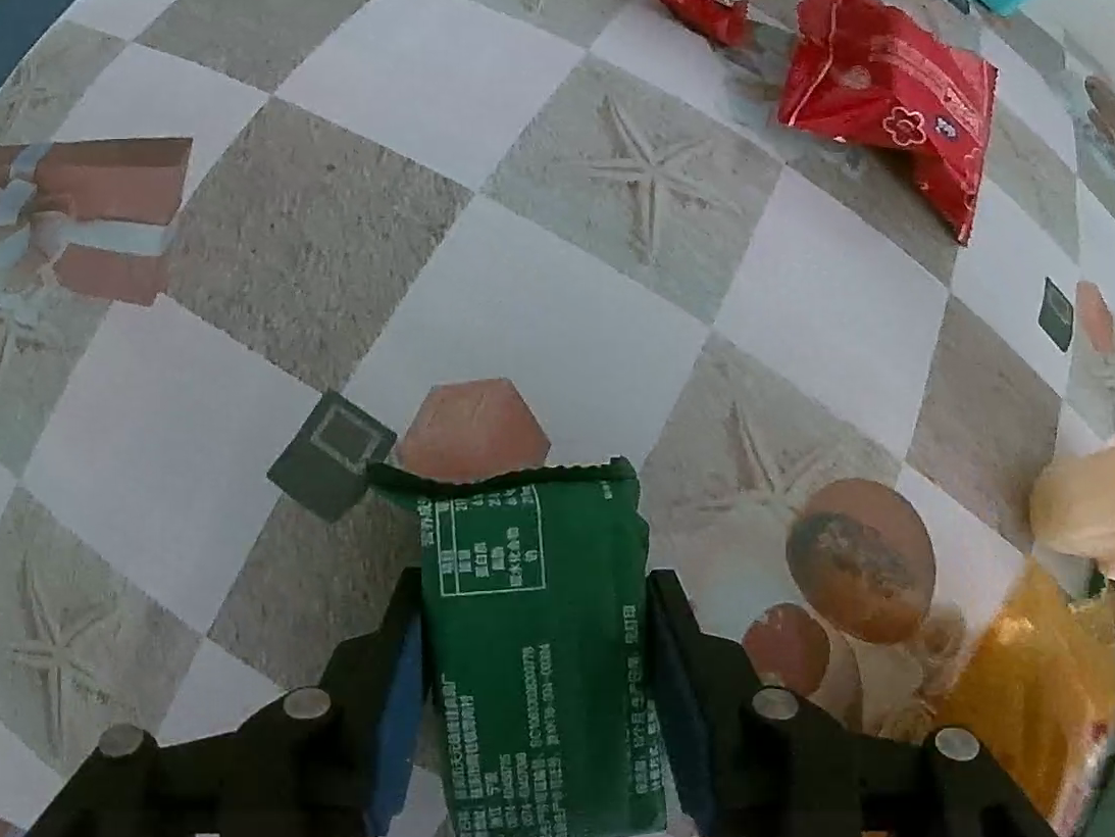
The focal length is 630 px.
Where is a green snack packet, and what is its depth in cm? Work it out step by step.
Position in the image: (537, 666)
Edges: (430, 664), (643, 624)
Apparent size = sqrt((643 - 430)**2 + (664 - 624)**2) = 217 px
Physical size ~ 3.7 cm
Distance from the camera = focal length * physical size / apparent size = 630 * 3.7 / 217 = 10.7 cm
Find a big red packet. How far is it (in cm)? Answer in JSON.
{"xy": [894, 104], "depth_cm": 12.9}
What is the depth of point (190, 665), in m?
0.117
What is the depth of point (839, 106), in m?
0.136
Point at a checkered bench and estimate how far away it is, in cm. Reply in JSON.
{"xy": [353, 237], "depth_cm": 13.8}
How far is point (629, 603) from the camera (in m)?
0.105
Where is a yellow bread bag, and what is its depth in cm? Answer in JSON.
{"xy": [1036, 676], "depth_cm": 13.5}
